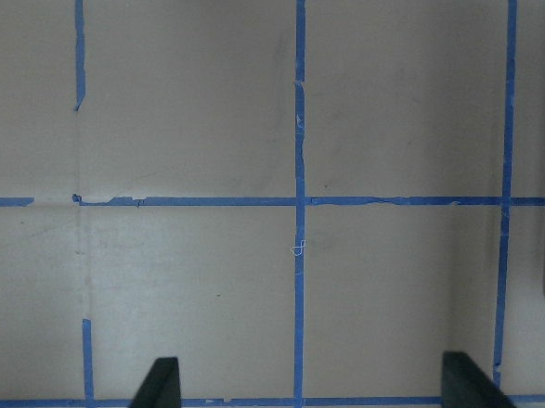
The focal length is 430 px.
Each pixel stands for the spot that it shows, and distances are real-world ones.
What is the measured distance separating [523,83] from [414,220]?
0.20m

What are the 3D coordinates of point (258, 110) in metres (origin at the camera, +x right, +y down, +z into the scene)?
(-0.016, -0.105, 0.486)

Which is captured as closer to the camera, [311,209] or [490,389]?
[490,389]

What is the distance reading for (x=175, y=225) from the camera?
19.45 inches

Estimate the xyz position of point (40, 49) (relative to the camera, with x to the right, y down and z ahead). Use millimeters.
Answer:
(-256, -171, 479)

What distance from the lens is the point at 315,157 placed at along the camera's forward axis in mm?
491

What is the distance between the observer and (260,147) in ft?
1.60

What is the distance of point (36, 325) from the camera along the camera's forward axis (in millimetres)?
500

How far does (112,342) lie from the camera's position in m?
0.50

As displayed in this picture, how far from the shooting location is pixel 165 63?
481 millimetres

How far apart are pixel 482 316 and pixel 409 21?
1.149 ft

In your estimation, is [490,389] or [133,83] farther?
[133,83]

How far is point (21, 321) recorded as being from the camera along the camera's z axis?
1.639 ft

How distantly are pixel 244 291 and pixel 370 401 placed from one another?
0.661 ft

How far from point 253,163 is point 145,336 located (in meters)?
0.24

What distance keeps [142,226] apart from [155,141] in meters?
0.10

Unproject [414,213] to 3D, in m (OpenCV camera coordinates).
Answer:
(0.164, 0.011, 0.497)

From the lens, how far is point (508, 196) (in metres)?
0.50

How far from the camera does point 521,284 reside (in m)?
0.50

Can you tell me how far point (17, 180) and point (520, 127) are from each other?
1.883 feet
